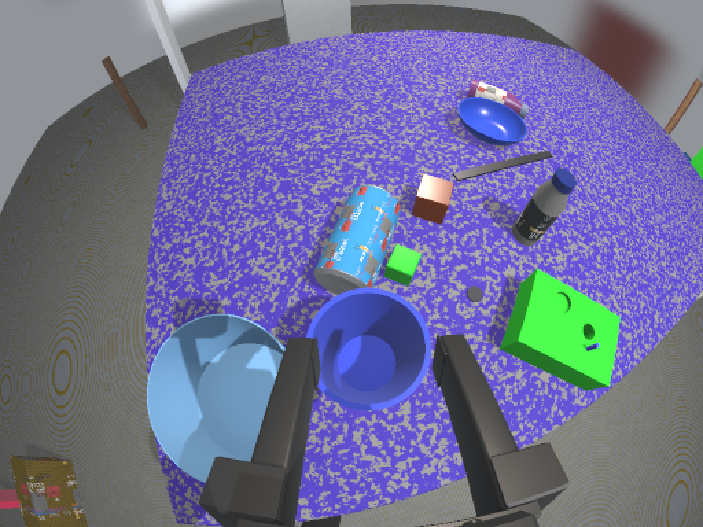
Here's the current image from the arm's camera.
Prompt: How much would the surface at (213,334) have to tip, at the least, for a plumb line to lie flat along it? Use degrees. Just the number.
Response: 7

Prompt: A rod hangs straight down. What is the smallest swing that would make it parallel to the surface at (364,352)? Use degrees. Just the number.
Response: 90

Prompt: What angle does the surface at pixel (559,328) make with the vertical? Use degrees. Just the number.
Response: 90

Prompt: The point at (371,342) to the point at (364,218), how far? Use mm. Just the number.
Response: 134

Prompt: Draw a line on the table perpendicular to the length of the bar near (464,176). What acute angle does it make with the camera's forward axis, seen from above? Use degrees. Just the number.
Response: 21

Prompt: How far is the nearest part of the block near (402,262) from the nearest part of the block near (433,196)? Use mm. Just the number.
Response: 68

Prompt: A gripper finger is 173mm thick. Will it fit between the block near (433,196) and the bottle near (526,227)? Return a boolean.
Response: False

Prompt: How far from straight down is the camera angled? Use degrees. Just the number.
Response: 27

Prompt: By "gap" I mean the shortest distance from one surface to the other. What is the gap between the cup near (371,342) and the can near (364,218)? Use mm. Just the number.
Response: 26

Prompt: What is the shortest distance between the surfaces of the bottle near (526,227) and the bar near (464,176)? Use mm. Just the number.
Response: 96

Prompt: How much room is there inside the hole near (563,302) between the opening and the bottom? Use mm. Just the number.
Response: 6

